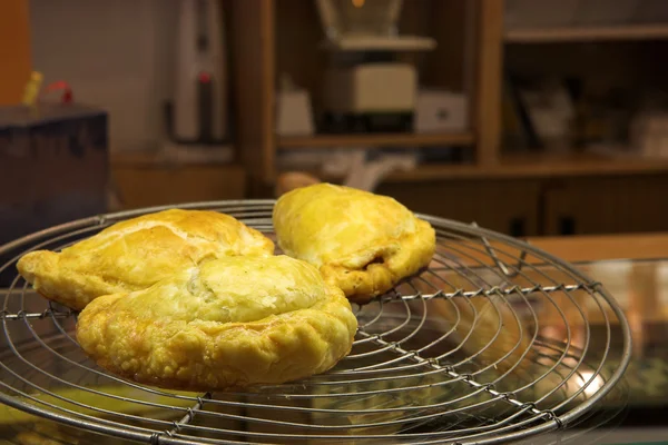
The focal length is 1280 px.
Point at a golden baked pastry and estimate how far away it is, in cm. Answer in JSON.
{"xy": [222, 326], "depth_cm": 67.5}
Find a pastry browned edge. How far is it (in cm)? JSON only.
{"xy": [139, 254], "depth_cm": 72.9}
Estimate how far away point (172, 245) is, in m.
0.732
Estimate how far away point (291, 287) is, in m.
0.690
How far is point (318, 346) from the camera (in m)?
0.680
